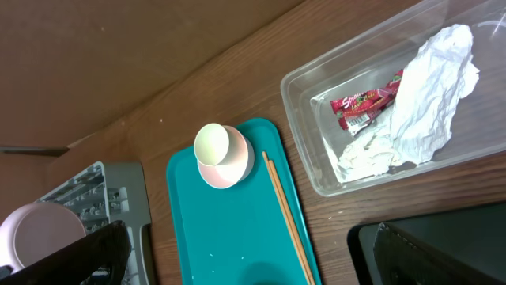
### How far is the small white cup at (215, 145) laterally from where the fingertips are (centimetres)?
Approximately 7 centimetres left.

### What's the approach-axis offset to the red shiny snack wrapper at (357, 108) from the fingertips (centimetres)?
Estimated 30 centimetres.

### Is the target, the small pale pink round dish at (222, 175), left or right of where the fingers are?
Going by the photo, left.

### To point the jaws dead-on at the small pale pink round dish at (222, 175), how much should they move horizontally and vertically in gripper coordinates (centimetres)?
It's 6 centimetres left and 19 centimetres down in the gripper's frame.

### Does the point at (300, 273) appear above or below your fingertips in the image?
In the image, the point at (300, 273) is below the fingertips.

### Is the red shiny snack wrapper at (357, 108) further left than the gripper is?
No

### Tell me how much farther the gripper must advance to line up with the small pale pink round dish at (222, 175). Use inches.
Close to 14 inches.

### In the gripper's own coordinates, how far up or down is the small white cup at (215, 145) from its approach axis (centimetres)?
The up/down offset of the small white cup at (215, 145) from the tool axis, in the gripper's frame, is 12 centimetres down.

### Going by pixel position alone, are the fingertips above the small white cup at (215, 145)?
No.

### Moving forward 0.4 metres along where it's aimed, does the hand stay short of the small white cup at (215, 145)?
No

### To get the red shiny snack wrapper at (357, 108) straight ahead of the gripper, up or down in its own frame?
In gripper coordinates, pointing straight at the red shiny snack wrapper at (357, 108) requires the gripper to move down.

